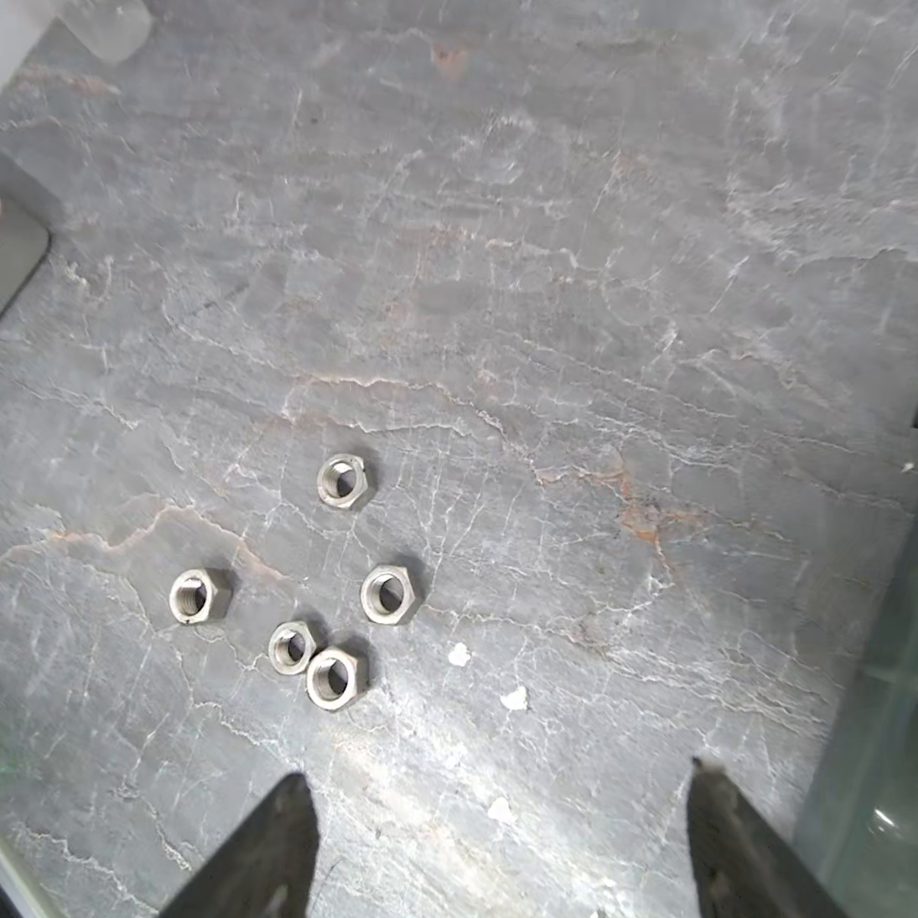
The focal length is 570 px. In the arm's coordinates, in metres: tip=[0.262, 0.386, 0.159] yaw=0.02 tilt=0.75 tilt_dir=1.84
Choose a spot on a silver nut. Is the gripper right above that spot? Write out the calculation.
Silver nut: pixel (290, 647)
Spot straight below the gripper: (572, 714)
Gap right in the picture: about -0.130 m
Gap up in the picture: about 0.024 m
Picture right, in the arm's axes = (cos(yaw), sin(yaw)) = (cos(0.02), sin(0.02)) = (1.000, 0.020)
Picture up, in the arm's axes = (-sin(yaw), cos(yaw)) = (-0.020, 1.000)
Move = gap right * picture right + gap up * picture up = -0.130 * (1.000, 0.020) + 0.024 * (-0.020, 1.000) = (-0.130, 0.021) m
New position = tip + move = (0.262, 0.386) + (-0.130, 0.021) = (0.132, 0.407) m
Distance to move = sqrt((-0.130)^2 + 0.021^2) = 0.132 m
Lined up (within 0.02 m)? 0.132 >= 0.02, so no
